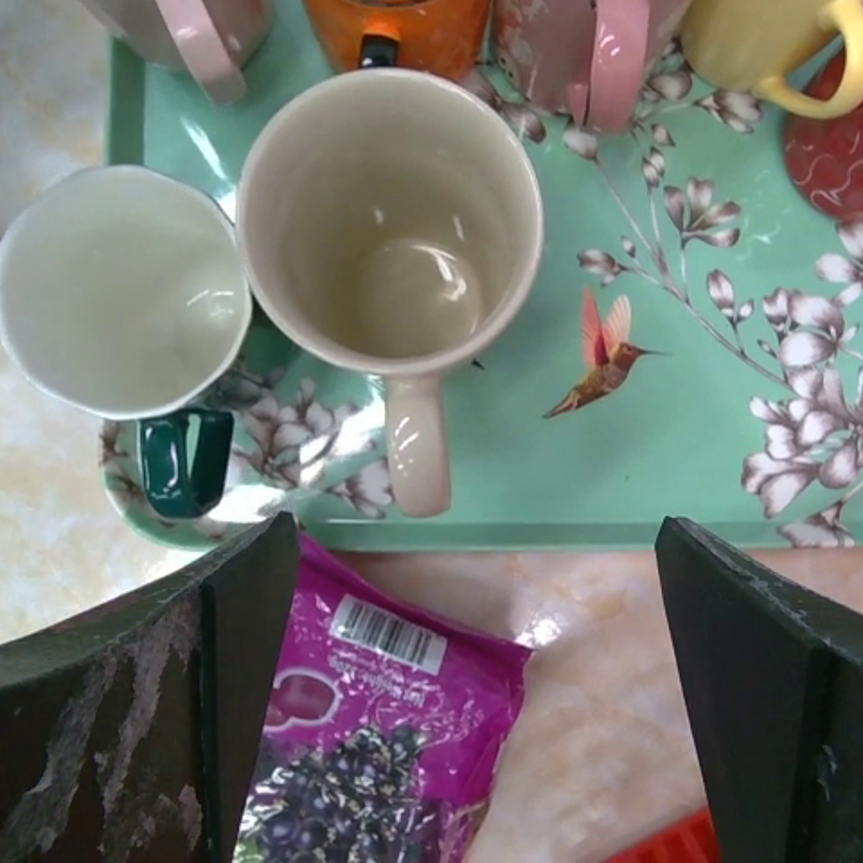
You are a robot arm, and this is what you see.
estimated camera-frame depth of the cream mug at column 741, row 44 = 315mm
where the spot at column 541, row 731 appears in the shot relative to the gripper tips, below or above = below
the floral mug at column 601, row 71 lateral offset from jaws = 42mm right
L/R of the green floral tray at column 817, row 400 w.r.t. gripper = right
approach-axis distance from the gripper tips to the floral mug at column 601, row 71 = 179mm
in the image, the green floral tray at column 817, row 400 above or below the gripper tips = above
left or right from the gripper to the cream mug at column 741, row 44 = right
